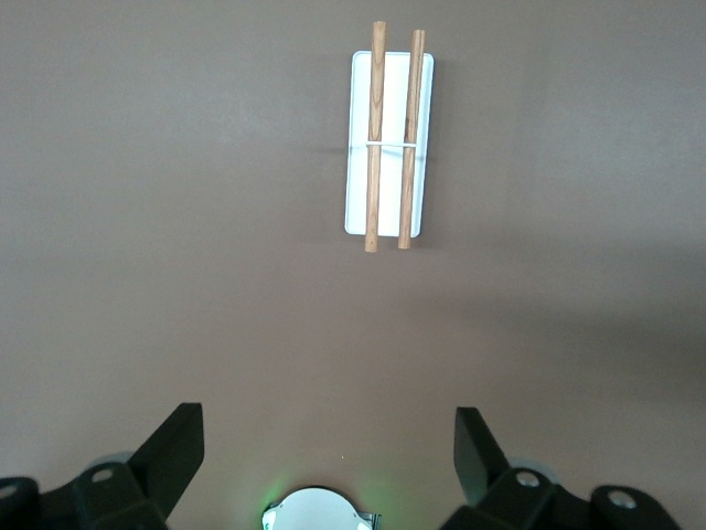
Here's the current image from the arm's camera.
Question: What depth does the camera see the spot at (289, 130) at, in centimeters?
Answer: I'd say 58.8 cm.

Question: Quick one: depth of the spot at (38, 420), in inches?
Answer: I'd estimate 28.2 in.

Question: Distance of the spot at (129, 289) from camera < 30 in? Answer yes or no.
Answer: yes

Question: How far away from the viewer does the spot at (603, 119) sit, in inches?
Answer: 22.1 in, roughly.

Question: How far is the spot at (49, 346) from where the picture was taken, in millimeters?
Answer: It's about 684 mm away.

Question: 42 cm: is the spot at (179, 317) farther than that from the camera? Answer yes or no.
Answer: yes

